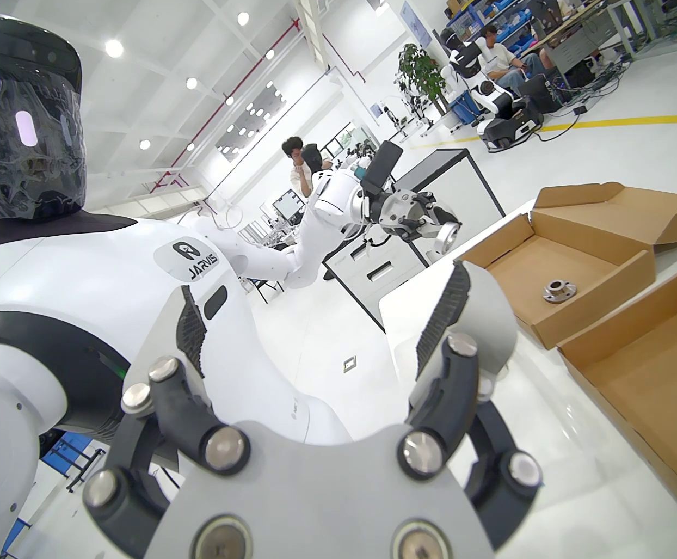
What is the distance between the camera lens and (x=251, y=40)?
4.257 meters

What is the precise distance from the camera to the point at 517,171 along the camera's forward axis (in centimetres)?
263.1

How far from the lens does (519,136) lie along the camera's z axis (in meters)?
3.178

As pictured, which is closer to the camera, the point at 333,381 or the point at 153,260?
the point at 153,260

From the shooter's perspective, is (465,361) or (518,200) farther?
(518,200)

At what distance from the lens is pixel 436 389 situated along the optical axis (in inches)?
2.70

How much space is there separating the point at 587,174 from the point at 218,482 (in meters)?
2.725

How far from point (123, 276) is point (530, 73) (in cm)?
489.3

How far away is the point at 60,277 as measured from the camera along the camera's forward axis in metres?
0.228

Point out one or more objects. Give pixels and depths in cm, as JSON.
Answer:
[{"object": "flanged metal hub", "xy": [559, 291], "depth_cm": 49.4}]

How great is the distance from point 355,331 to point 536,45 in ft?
12.178

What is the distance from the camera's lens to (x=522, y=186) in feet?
7.627

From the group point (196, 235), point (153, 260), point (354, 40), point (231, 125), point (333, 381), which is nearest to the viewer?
point (153, 260)

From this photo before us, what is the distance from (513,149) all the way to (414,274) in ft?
9.807

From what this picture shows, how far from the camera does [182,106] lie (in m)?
4.546

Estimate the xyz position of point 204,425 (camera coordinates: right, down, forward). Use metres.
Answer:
(-0.032, 0.035, 0.061)

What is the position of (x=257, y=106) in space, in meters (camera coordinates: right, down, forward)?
(-1.777, -3.692, 5.402)

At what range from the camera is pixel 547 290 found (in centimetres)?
52.1
